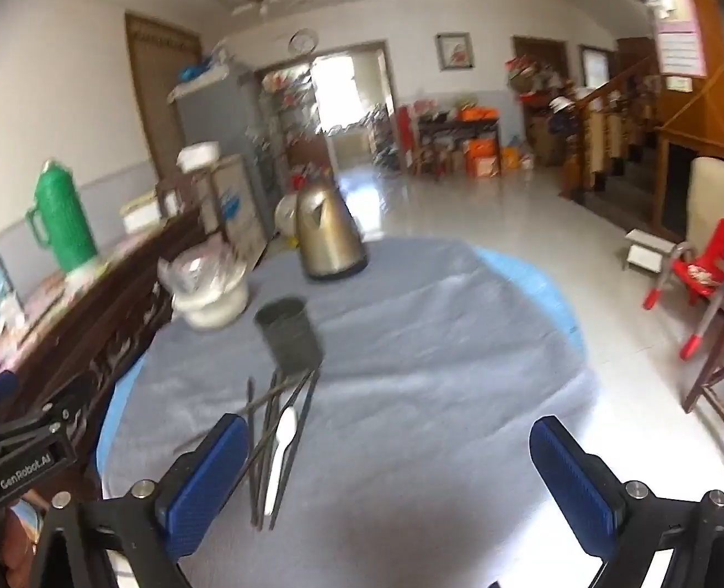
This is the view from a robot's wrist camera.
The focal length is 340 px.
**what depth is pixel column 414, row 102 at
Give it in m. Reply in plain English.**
Along the camera's viewing axis, pixel column 414, row 102 is 4.03 m out.

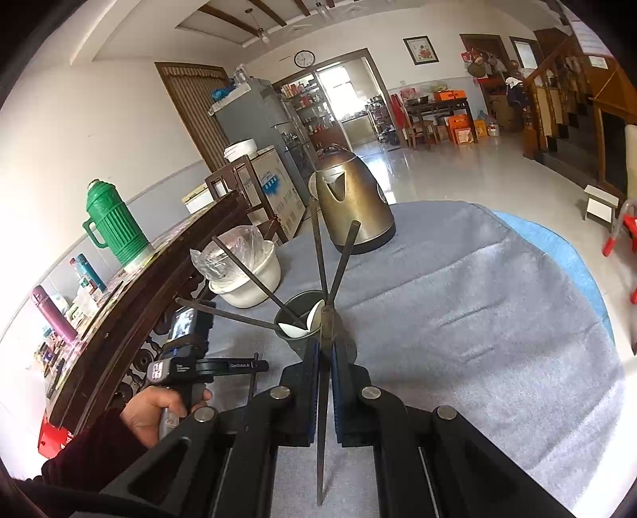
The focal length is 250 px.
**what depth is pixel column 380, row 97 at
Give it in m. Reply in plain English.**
Along the camera's viewing axis, pixel column 380, row 97 is 3.29 m out.

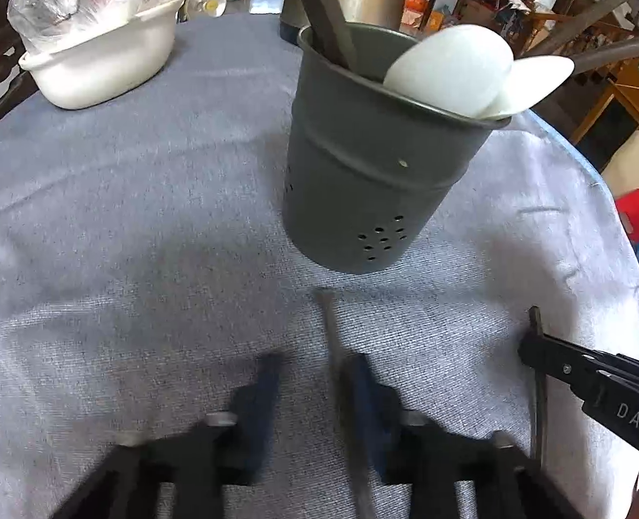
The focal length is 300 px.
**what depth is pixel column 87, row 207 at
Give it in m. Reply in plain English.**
Along the camera's viewing axis, pixel column 87, row 207 is 0.14 m out.

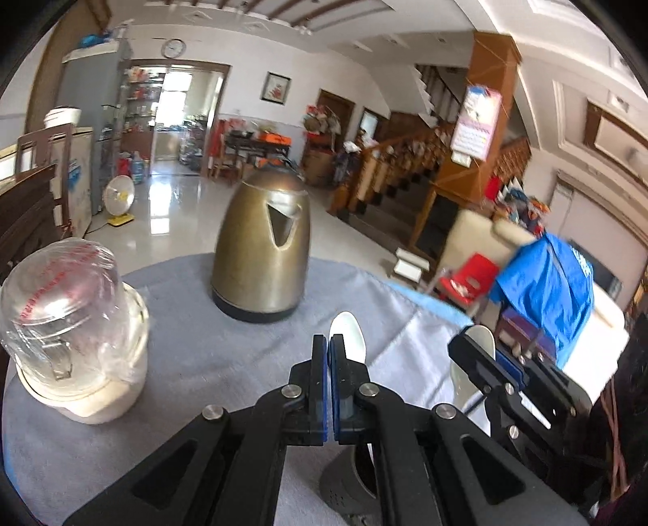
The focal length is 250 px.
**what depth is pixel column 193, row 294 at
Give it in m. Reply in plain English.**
Along the camera's viewing axis, pixel column 193, row 294 is 0.37 m out.

